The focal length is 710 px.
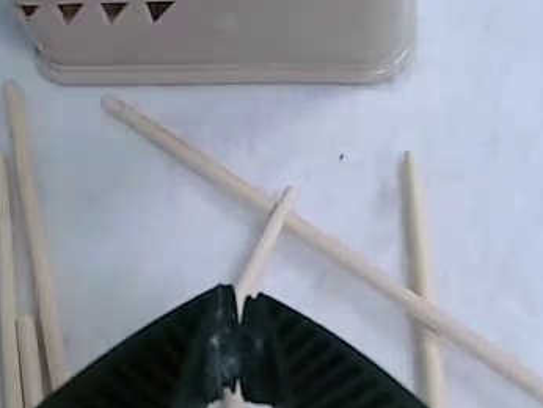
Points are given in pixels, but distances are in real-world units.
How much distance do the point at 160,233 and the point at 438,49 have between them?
0.12 meters

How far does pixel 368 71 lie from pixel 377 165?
37mm

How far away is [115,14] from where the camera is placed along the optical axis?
9.74 inches

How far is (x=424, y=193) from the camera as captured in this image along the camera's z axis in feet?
0.76

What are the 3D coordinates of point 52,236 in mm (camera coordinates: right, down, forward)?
(-75, 11, 244)

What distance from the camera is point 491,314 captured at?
209 mm

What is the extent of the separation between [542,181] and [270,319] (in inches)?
5.31

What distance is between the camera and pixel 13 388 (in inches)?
8.45

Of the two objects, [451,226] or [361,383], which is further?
[451,226]

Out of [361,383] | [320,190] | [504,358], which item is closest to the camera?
[361,383]

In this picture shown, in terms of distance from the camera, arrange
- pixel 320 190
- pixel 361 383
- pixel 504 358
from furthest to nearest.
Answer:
pixel 320 190 → pixel 504 358 → pixel 361 383

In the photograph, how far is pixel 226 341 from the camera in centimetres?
12.5

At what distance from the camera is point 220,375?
0.403ft

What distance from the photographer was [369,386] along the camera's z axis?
0.352ft

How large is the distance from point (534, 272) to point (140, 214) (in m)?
0.13

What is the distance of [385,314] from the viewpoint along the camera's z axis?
21.3cm

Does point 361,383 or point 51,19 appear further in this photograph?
point 51,19

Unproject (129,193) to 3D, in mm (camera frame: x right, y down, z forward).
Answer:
(-50, -4, 248)

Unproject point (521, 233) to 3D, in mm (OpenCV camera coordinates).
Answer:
(76, 9, 220)

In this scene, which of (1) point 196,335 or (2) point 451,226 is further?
(2) point 451,226

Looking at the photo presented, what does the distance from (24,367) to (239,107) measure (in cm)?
11.5

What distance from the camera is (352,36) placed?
0.24 m

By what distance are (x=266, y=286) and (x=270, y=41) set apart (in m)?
0.09
